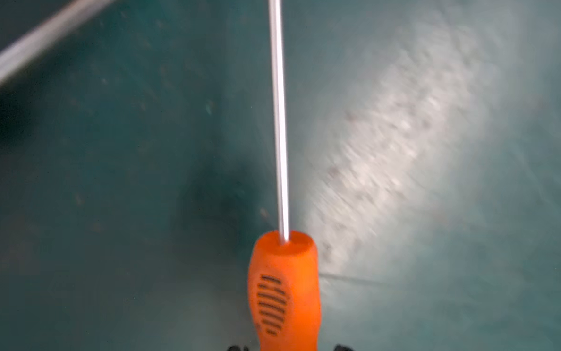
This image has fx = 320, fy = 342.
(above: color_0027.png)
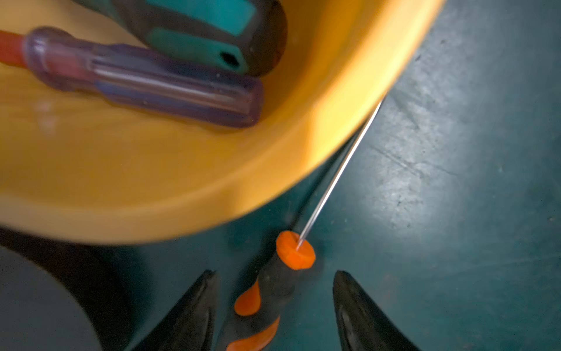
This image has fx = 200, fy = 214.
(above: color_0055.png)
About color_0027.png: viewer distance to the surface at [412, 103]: 0.106 m
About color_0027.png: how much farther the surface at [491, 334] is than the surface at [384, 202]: 0.022 m
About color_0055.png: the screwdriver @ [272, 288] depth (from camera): 0.089 m
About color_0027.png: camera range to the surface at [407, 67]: 0.103 m
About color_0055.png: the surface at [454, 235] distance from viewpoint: 0.100 m
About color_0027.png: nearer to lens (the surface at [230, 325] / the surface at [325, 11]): The surface at [325, 11]
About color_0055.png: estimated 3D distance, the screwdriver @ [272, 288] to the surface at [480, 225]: 0.108 m
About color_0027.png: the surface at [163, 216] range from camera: 0.109 m
